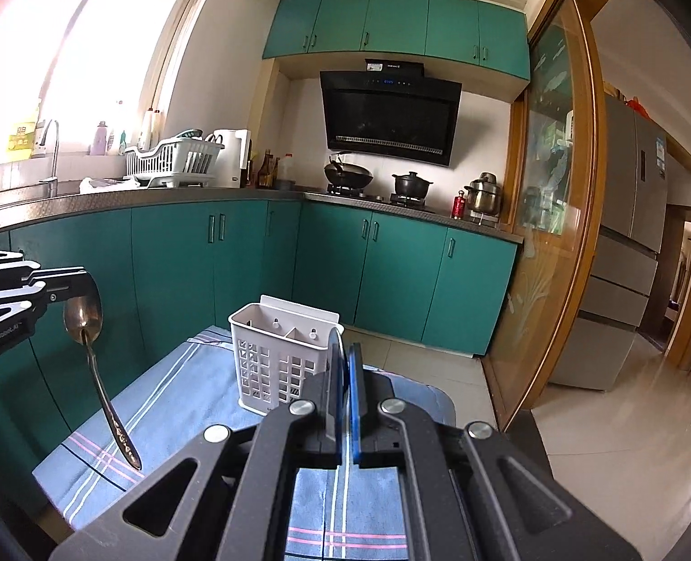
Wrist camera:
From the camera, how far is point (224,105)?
I'd say 134.3 cm.
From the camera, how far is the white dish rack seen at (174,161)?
I'd say 74.0 cm.
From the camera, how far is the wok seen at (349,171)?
I'd say 159.4 cm.
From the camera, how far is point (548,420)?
I'd say 100.1 cm.
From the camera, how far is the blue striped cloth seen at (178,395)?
I'd say 37.0 cm.
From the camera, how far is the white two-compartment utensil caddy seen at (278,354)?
I'd say 33.5 cm.
